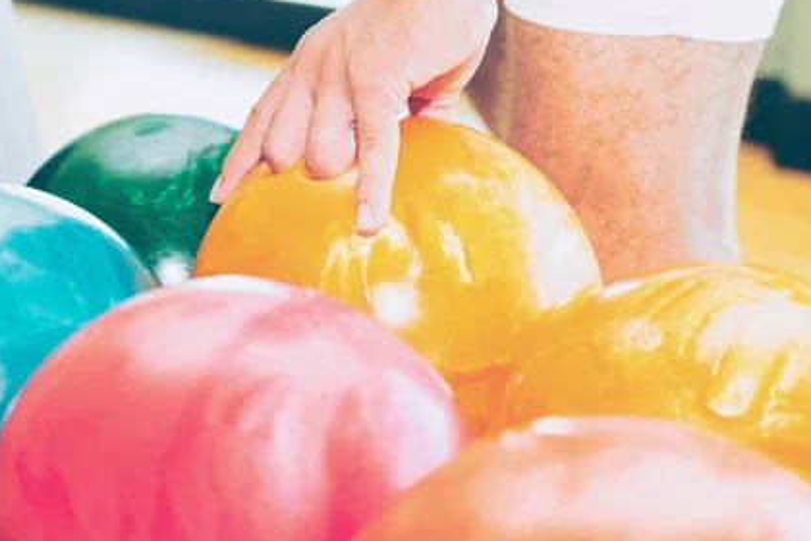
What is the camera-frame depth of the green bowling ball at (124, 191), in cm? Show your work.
Edges: (40, 166), (190, 275)
Actual size parallel to the image plane ≈ 16.4 cm
Size in pixels = √((190 − 40)² + (275 − 166)²) = 185 px
Focal length ≈ 1230 px
Depth = focal length × actual size / size in pixels = 1230 × 16.4 / 185 = 109.0 cm
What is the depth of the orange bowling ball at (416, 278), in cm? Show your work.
Edges: (250, 173), (536, 332)
Actual size parallel to the image plane ≈ 22.8 cm
Size in pixels = √((536 − 250)² + (332 − 173)²) = 327 px
Depth = focal length × actual size / size in pixels = 1230 × 22.8 / 327 = 85.8 cm
